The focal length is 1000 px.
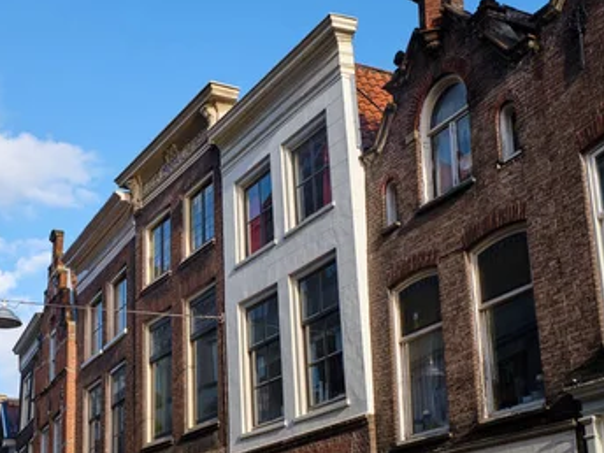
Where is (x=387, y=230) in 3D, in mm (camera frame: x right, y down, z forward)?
(1337, 73, 15968)

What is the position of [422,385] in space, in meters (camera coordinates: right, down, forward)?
(1.76, 2.33, 14.78)

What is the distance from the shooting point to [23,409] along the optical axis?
117 ft

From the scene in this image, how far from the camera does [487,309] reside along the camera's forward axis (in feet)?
45.1

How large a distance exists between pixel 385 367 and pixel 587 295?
13.7ft

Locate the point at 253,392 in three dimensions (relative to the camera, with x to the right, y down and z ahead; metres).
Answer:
(-0.91, 3.15, 18.87)

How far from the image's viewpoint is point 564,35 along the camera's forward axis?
1308 centimetres

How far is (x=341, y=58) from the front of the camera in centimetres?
1747

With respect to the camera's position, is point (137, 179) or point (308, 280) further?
point (137, 179)

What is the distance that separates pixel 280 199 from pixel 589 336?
26.7 feet

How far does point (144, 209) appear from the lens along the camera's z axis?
24.7 metres

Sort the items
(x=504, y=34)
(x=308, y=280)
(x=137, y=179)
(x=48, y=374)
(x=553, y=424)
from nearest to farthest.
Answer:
(x=553, y=424) < (x=504, y=34) < (x=308, y=280) < (x=137, y=179) < (x=48, y=374)

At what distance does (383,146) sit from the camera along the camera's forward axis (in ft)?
54.0

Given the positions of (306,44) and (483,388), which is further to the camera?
(306,44)

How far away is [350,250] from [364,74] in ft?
11.4

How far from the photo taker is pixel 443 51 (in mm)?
15329

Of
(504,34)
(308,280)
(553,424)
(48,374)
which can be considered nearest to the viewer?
(553,424)

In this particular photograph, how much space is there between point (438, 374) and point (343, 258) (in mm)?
3001

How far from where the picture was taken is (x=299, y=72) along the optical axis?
18488 mm

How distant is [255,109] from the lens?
65.0ft

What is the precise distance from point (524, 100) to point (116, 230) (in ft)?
49.7

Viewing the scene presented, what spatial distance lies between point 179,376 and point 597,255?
11.7 m

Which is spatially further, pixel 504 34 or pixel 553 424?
pixel 504 34
